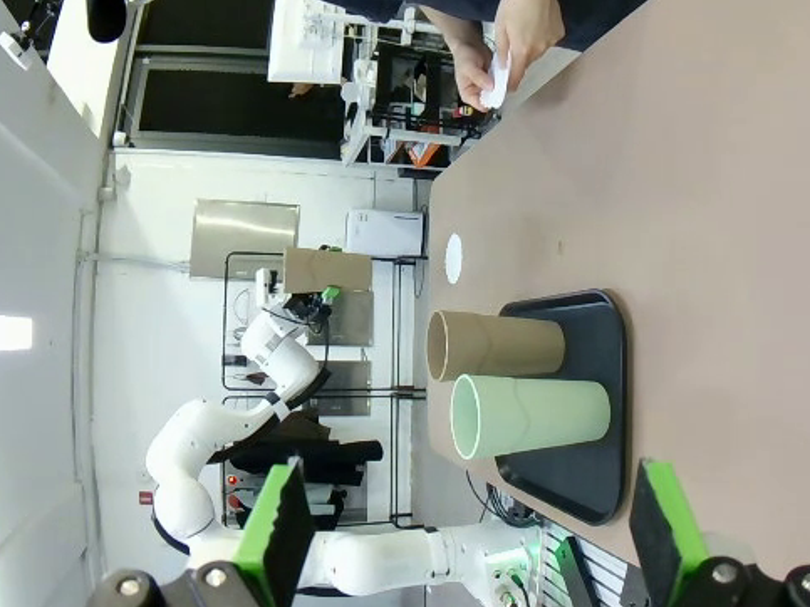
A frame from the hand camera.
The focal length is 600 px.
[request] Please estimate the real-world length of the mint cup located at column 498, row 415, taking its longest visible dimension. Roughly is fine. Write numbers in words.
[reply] Seventeen centimetres
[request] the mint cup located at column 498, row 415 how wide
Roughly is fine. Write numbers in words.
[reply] Seven centimetres
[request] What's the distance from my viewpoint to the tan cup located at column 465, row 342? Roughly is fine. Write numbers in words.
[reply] Sixty-eight centimetres
